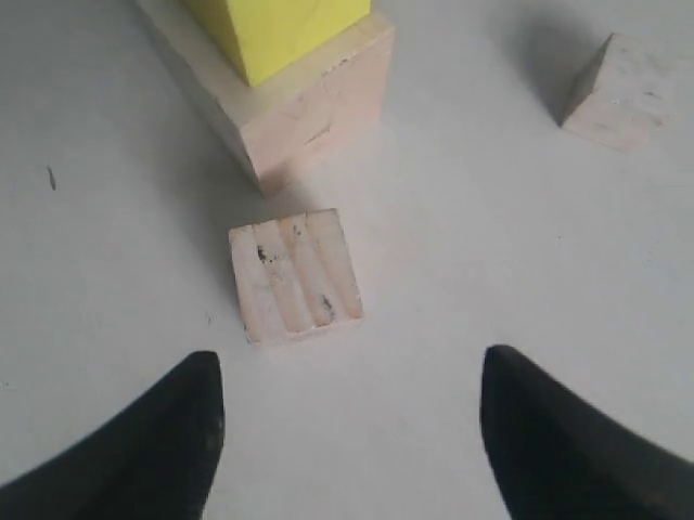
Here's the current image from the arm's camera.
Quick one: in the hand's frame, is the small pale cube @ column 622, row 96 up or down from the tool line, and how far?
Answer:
Up: 0.05 m.
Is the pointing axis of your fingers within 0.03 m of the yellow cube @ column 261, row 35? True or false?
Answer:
False.
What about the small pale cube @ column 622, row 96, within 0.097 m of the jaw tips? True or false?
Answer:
False.
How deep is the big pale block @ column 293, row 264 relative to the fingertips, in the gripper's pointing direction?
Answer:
0.11 m.
